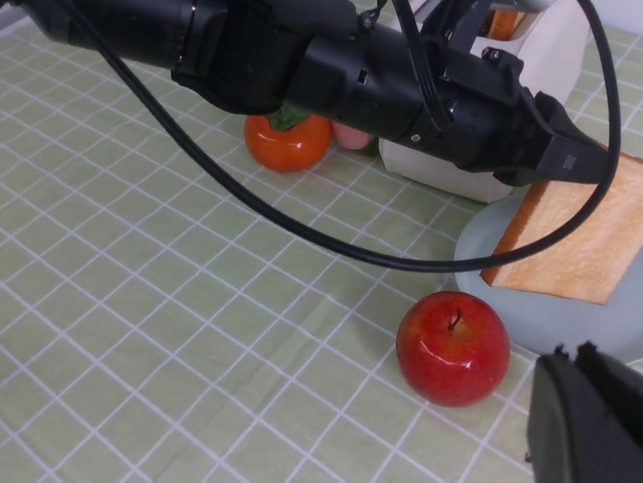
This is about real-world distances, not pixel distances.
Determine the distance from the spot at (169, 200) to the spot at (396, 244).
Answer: That's roughly 9.8 inches.
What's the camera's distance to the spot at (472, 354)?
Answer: Roughly 15.9 inches from the viewpoint.
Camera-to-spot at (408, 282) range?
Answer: I'd say 21.1 inches.
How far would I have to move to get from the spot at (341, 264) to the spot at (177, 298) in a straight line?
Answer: Just about 6.0 inches.
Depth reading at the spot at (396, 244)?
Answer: Around 22.4 inches.
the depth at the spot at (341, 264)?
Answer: Looks like 22.0 inches.
